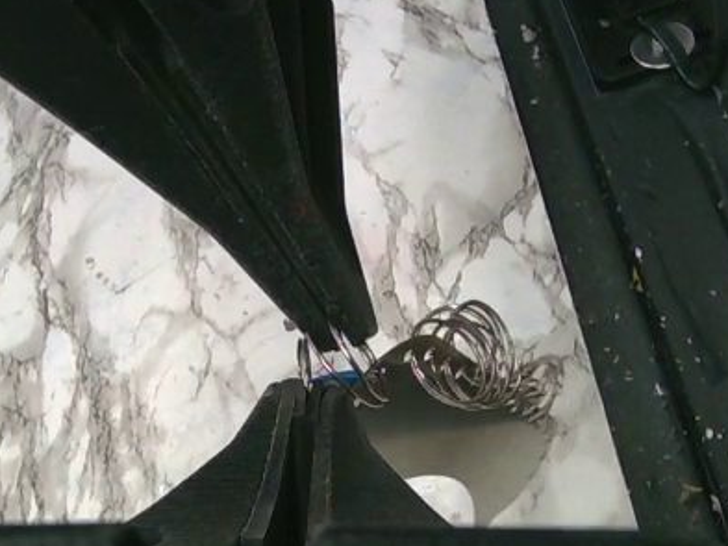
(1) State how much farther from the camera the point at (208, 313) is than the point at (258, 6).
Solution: 11.7 in.
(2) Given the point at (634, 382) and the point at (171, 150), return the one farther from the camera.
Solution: The point at (634, 382).
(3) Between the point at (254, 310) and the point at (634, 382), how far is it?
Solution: 7.7 in.
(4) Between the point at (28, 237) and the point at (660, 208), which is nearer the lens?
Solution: The point at (660, 208).
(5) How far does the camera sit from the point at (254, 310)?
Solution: 15.5 in.
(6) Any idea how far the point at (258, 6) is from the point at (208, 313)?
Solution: 12.2 in.
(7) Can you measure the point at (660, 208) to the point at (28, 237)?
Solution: 15.5 in.
